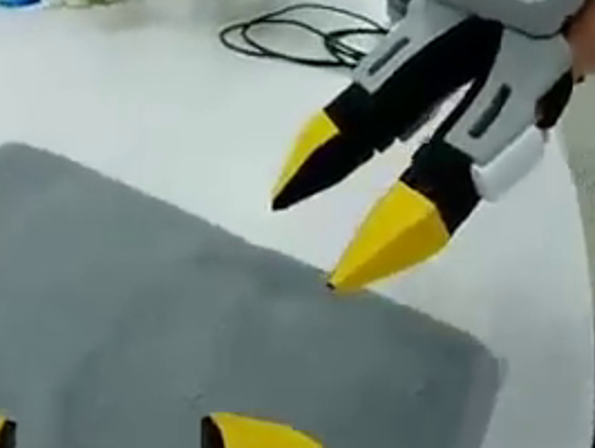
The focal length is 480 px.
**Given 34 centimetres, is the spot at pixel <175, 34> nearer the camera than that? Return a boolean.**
False

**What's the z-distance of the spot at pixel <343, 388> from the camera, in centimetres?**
23 centimetres

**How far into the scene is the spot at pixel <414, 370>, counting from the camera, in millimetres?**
242 millimetres

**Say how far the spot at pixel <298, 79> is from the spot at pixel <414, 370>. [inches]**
14 inches

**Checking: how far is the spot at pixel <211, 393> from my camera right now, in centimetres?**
21 centimetres

